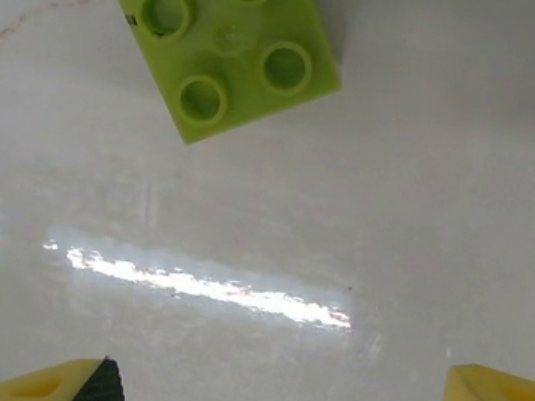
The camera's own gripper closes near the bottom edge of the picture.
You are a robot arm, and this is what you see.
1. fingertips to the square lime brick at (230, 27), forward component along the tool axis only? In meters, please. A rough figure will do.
0.03
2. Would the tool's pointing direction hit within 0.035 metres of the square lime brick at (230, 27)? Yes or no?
no
